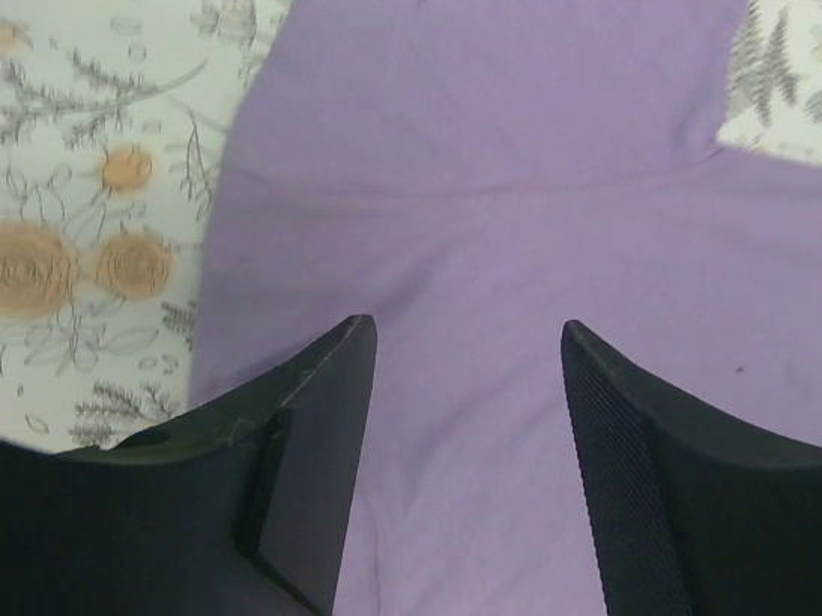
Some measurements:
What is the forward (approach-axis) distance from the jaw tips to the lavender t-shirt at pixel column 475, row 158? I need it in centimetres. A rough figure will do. About 12cm along the axis.
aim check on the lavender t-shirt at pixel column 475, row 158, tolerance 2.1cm nope
